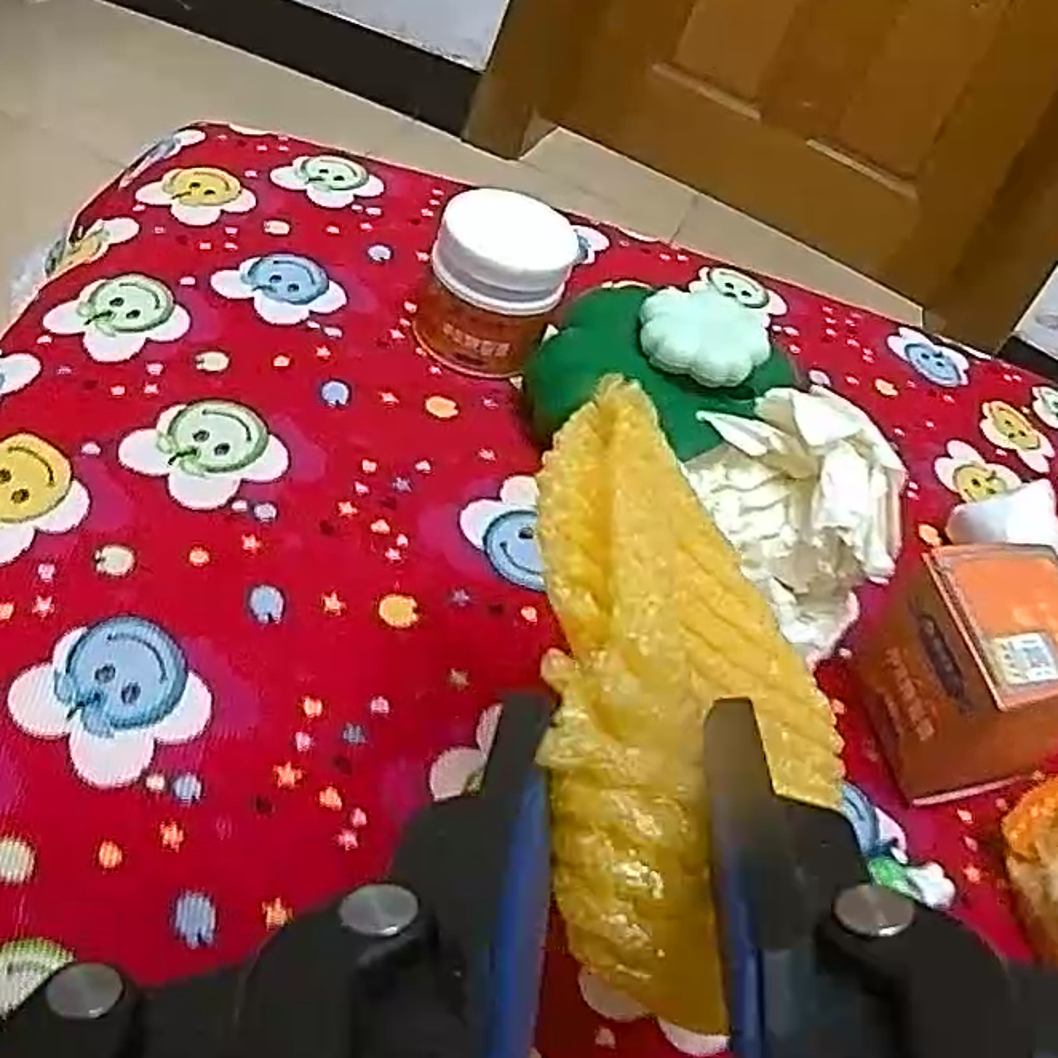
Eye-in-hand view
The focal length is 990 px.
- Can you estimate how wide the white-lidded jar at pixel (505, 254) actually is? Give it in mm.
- 38 mm
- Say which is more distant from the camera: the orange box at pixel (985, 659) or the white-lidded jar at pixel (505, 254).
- The white-lidded jar
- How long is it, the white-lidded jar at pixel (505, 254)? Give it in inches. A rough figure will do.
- 2 in
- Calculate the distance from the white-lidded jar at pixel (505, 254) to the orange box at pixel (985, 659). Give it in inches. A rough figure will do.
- 6 in
